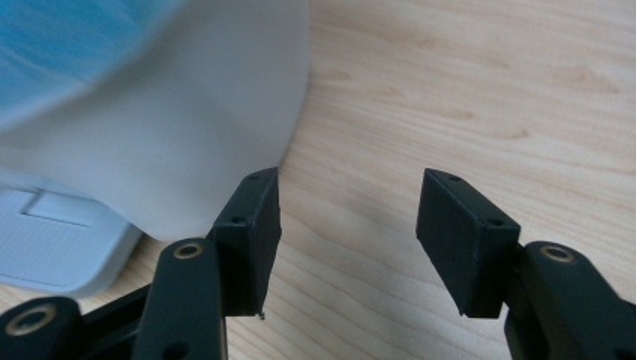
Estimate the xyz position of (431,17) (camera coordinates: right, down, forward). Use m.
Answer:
(0.092, -0.132, 0.260)

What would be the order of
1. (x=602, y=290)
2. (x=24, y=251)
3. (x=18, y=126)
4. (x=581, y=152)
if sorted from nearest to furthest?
(x=602, y=290) → (x=18, y=126) → (x=24, y=251) → (x=581, y=152)

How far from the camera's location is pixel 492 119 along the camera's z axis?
201 millimetres

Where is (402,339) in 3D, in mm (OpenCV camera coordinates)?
(37, 69, 140)

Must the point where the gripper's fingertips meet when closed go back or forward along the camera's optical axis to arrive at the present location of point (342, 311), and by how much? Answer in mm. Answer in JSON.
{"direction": "forward", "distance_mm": 34}

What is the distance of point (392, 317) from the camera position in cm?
14.5

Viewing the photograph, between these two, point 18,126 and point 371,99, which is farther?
point 371,99

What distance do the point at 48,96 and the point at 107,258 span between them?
80mm

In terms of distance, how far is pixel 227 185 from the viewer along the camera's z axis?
5.52 inches

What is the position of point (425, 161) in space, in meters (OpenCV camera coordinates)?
(0.062, -0.011, 0.187)

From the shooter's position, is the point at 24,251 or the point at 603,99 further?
the point at 603,99

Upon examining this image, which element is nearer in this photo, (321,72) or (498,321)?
(498,321)

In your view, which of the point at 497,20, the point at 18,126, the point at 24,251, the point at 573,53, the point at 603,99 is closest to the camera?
the point at 18,126

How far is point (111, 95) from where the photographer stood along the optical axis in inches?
3.35

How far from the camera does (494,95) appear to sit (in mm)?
211

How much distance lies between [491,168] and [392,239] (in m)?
0.07

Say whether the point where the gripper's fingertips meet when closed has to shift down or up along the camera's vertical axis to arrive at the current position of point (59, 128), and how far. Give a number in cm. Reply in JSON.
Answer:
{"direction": "up", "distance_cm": 2.2}

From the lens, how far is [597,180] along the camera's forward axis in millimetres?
175

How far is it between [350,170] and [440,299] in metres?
0.08

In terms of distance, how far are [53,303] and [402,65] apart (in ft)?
0.75

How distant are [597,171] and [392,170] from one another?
11.3cm

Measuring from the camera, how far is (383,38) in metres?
0.25

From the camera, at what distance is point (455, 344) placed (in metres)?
0.14

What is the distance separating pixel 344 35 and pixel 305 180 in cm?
13.4

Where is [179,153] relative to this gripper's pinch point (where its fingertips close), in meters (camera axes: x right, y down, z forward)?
(-0.057, -0.018, 0.000)

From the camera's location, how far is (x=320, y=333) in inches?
5.61

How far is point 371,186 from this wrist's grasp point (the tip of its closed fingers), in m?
0.07
